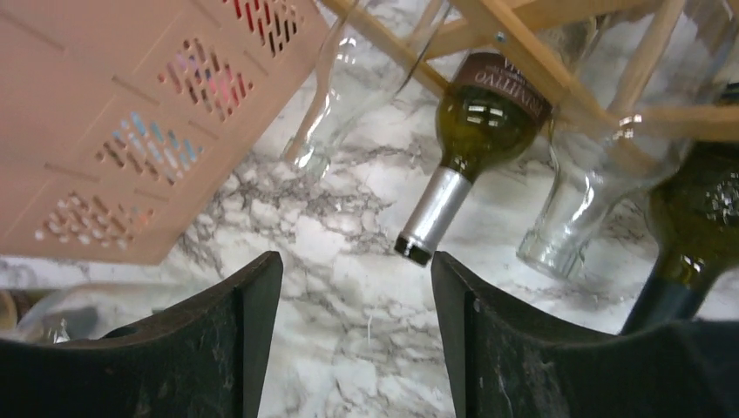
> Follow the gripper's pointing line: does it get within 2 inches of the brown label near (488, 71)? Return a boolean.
False
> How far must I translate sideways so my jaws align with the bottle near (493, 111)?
Best guess: 8.5 centimetres to the right.
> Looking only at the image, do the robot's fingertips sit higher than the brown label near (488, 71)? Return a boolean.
False.
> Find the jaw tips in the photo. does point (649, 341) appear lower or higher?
Point (649, 341) is lower in the photo.
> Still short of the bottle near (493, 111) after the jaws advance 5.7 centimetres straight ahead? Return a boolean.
True
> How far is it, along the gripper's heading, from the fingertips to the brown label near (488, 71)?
Close to 14.7 centimetres.
